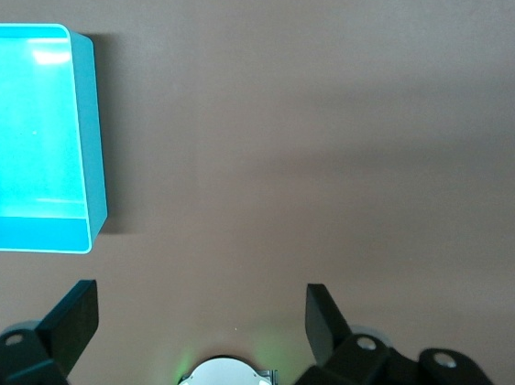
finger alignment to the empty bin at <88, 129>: 192 mm to the left, then 90 mm up.
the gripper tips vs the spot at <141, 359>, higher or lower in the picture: Higher.
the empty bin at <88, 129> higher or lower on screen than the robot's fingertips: Higher.
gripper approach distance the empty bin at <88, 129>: 370 mm.
